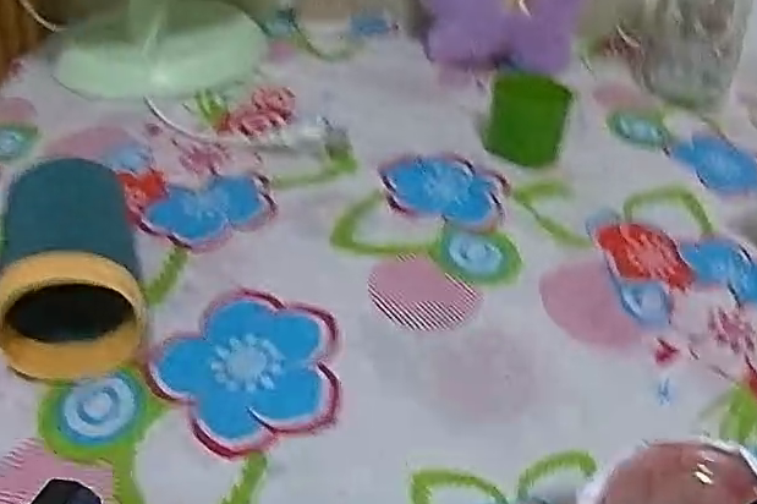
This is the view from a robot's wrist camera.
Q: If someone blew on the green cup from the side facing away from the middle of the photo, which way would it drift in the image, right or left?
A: left
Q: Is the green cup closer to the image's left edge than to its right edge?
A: no
